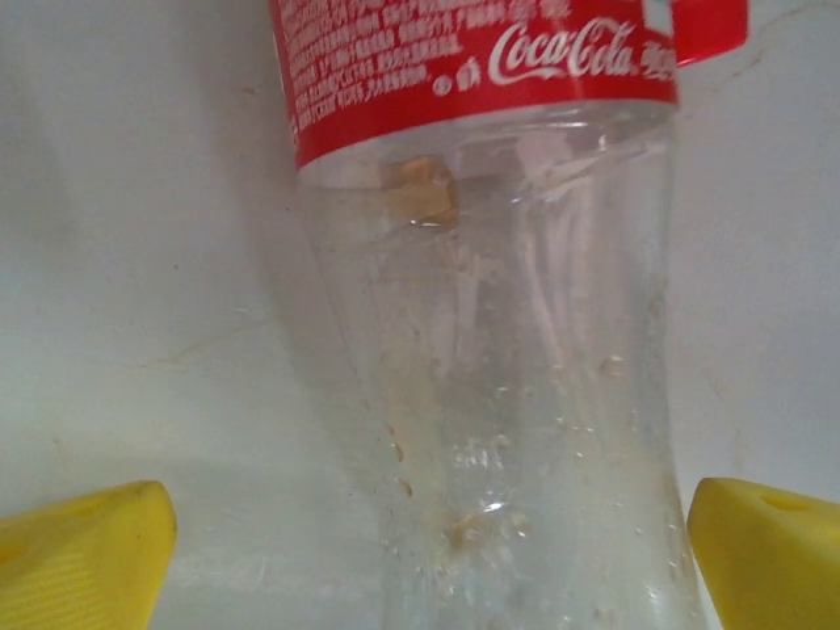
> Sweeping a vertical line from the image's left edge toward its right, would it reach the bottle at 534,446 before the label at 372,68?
no
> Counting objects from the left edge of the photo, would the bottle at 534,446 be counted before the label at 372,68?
no
